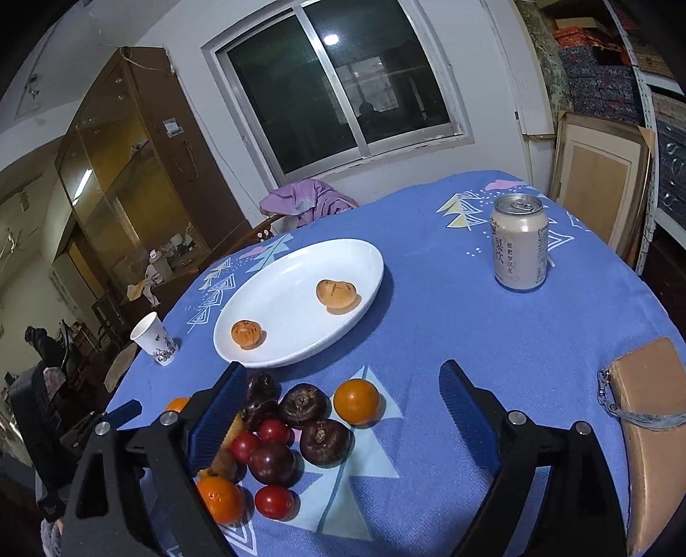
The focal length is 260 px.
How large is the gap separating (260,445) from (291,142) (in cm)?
160.2

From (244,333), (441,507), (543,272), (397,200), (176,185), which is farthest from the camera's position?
(176,185)

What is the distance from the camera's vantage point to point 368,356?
26.2 cm

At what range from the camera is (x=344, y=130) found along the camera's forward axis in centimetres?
129.1

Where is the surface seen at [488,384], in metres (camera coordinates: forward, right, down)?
(0.184, 0.118, 0.076)

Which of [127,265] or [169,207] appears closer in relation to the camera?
[169,207]

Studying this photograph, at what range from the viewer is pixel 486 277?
11.09 inches

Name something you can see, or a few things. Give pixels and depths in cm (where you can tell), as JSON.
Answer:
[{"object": "white oval plate", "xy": [352, 257], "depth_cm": 39.8}, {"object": "small orange", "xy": [357, 402], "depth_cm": 19.0}, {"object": "paper cup", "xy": [154, 339], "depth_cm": 37.4}, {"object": "tan pouch", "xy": [648, 429]}, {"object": "tan fruit", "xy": [337, 292], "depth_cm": 30.1}, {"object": "orange fruit", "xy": [247, 333], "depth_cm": 31.6}]

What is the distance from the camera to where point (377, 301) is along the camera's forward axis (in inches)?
12.81

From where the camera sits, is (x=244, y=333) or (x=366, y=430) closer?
(x=366, y=430)

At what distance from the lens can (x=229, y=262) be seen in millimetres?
685

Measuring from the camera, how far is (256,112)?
4.162 feet

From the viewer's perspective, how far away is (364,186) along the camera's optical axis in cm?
135.1

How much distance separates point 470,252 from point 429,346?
0.165 meters

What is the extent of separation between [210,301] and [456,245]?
50.2 centimetres

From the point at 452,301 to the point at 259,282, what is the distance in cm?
31.5

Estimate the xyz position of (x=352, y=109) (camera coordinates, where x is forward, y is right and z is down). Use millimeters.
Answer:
(1176, 39, -981)

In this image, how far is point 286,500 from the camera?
0.148m
